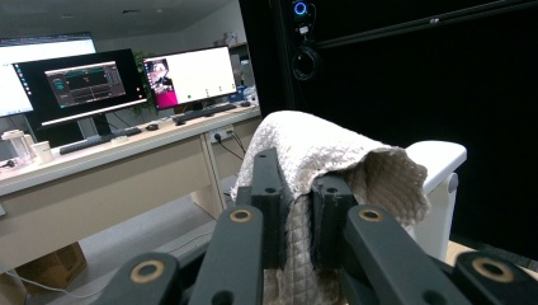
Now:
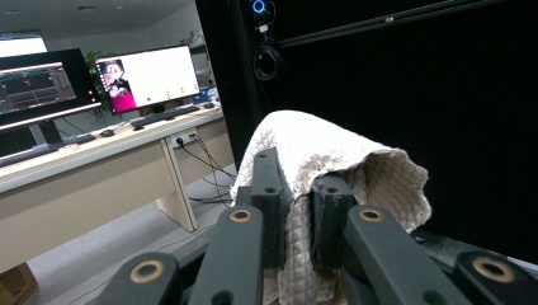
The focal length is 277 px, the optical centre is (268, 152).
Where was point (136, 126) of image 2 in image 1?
[178, 121]
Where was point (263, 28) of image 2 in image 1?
[303, 29]
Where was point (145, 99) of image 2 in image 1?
[186, 97]
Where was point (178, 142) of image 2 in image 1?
[216, 138]
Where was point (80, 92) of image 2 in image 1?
[129, 88]
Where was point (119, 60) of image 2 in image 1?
[165, 59]
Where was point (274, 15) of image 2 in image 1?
[315, 17]
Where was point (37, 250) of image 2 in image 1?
[90, 231]
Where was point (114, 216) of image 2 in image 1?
[156, 205]
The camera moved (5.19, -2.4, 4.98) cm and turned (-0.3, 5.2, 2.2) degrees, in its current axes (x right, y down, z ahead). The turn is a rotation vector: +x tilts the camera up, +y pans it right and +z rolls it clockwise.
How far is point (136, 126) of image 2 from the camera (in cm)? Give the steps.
In image 1: (178, 121)
Lens distortion: small
With the camera's turn undone = (178, 121) rotated by (0.3, -5.2, -2.2) degrees = (148, 123)
Parallax in x = 148 - 136 = 12 px
Pixels from centre = 148 - 268 = -120 px
Depth = (focal length × move right - pixels from centre × move ahead) / parallax = (277 × 5.19 - (-120) × 4.98) / 12 = (1437.63 - (-597.6)) / 12 = 2035.23 / 12 = 169.6 cm
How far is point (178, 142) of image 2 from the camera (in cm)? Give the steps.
In image 1: (216, 138)
Lens distortion: small
With the camera's turn undone = (216, 138) rotated by (0.3, -5.2, -2.2) degrees = (189, 139)
Parallax in x = 189 - 178 = 11 px
Pixels from centre = 189 - 268 = -79 px
Depth = (focal length × move right - pixels from centre × move ahead) / parallax = (277 × 5.19 - (-79) × 4.98) / 11 = (1437.63 - (-393.42)) / 11 = 1831.05 / 11 = 166.5 cm
